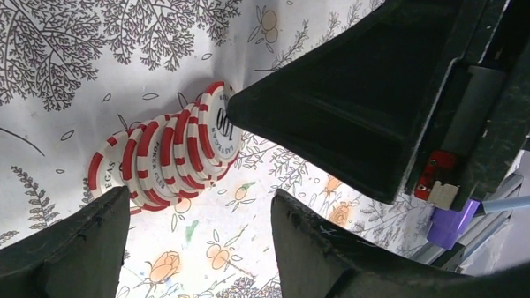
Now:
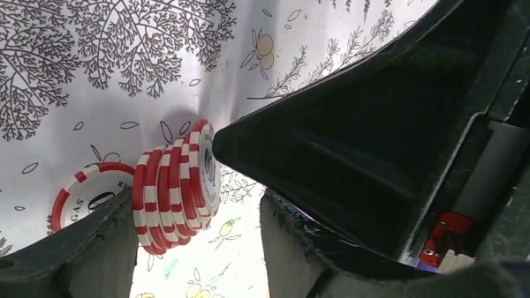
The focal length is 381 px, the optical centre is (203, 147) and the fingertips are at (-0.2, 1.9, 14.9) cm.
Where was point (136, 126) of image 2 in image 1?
[156, 97]
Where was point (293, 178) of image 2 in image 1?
[300, 134]
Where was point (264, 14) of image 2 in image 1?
out of view
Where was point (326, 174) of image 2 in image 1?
[326, 128]
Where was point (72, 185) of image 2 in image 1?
[105, 149]
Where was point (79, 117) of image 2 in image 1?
[107, 90]
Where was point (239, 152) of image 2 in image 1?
[251, 114]
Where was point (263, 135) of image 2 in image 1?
[272, 97]
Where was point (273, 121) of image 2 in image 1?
[280, 83]
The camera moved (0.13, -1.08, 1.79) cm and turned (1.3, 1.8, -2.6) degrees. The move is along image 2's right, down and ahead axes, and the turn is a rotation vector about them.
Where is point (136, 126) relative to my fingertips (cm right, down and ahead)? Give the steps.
Same point in image 1: (156, 97)
Lens distortion: small
Corrected for the turn = (156, 97) rotated by (-1.3, -1.8, 2.6) degrees = (146, 103)
Disparity in y = 103 - 126 = -23 px
Pixels from centre = 103 - 147 = -44 px
Depth = (focal length * move down - pixels from centre * move ahead) / disparity = (381 * (-1.08) - (-44) * 1.79) / (-23) = (-411.48 - (-78.76)) / (-23) = -332.72 / (-23) = 14.5 cm
Right of the camera = (x - centre x) * depth / focal length = (136 - 203) * 14.5 / 381 = -2.5 cm
Down from the camera = (y - centre y) * depth / focal length = (126 - 147) * 14.5 / 381 = -0.8 cm
From the fingertips = (right, down, depth) - fingertips = (-2.5, -0.8, 14.5) - (-0.2, 1.9, 14.9) = (-2.3, -2.7, -0.4) cm
Would closing now pinch that exact spot? no
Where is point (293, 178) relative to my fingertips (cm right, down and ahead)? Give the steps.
Same point in image 1: (300, 134)
Lens distortion: small
Corrected for the turn = (300, 134) rotated by (-1.3, -1.8, 2.6) degrees = (288, 147)
Disparity in y = 147 - 178 = -31 px
Pixels from centre = 147 - 147 = 0 px
Depth = (focal length * move down - pixels from centre * move ahead) / disparity = (381 * (-1.08) - 0 * 1.79) / (-31) = (-411.48 - 0) / (-31) = -411.48 / (-31) = 13.3 cm
Right of the camera = (x - centre x) * depth / focal length = (293 - 203) * 13.3 / 381 = 3.1 cm
Down from the camera = (y - centre y) * depth / focal length = (178 - 147) * 13.3 / 381 = 1.1 cm
From the fingertips = (right, down, depth) - fingertips = (3.1, 1.1, 13.3) - (-0.2, 1.9, 14.9) = (3.3, -0.8, -1.6) cm
Would closing now pinch that exact spot? maybe
